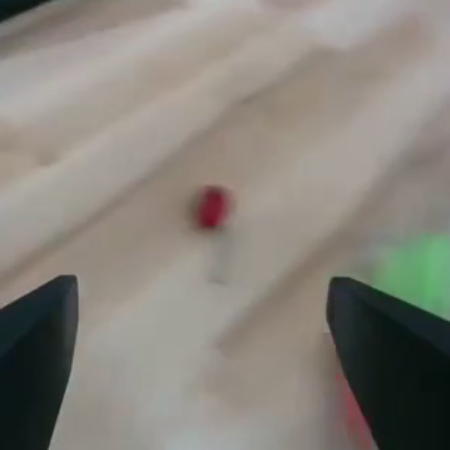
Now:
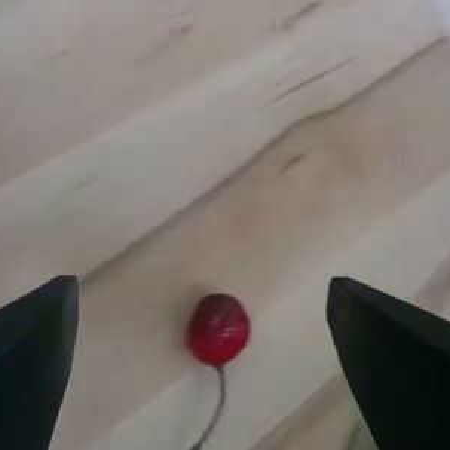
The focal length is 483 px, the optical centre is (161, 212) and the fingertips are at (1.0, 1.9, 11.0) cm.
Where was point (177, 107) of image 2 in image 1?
[163, 101]
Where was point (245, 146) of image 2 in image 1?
[206, 115]
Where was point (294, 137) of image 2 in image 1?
[236, 109]
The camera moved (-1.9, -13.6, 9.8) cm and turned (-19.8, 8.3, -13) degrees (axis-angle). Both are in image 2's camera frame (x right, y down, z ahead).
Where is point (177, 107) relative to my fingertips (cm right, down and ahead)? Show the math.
Match in image 1: (163, 101)
Lens distortion: small
Without the rotation = (163, 101) rotated by (19.8, -8.3, 13) degrees = (138, -103)
Disparity in y = -103 - 107 = -210 px
Pixels from centre = -103 - 212 = -315 px
Depth = (focal length × move down - pixels from centre × move ahead) / disparity = (483 × (-13.6) - (-315) × 9.8) / (-210) = (-6568.8 - (-3087)) / (-210) = -3481.8 / (-210) = 16.6 cm
Right of the camera = (x - centre x) × depth / focal length = (177 - 161) × 16.6 / 483 = 0.5 cm
Down from the camera = (y - centre y) × depth / focal length = (107 - 212) × 16.6 / 483 = -3.6 cm
Offset = (right, down, depth) - fingertips = (0.5, -3.6, 16.6) - (1.0, 1.9, 11.0) = (-0.5, -5.5, 5.6) cm
Would closing now pinch that exact spot? no
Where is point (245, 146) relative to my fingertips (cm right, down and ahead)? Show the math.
Match in image 1: (206, 115)
Lens distortion: small
Without the rotation = (206, 115) rotated by (19.8, -8.3, 13) degrees = (181, -70)
Disparity in y = -70 - 146 = -216 px
Pixels from centre = -70 - 212 = -282 px
Depth = (focal length × move down - pixels from centre × move ahead) / disparity = (483 × (-13.6) - (-282) × 9.8) / (-216) = (-6568.8 - (-2763.6)) / (-216) = -3805.2 / (-216) = 17.6 cm
Right of the camera = (x - centre x) × depth / focal length = (245 - 161) × 17.6 / 483 = 3.1 cm
Down from the camera = (y - centre y) × depth / focal length = (146 - 212) × 17.6 / 483 = -2.4 cm
Offset = (right, down, depth) - fingertips = (3.1, -2.4, 17.6) - (1.0, 1.9, 11.0) = (2.1, -4.3, 6.6) cm
Would closing now pinch that exact spot? no
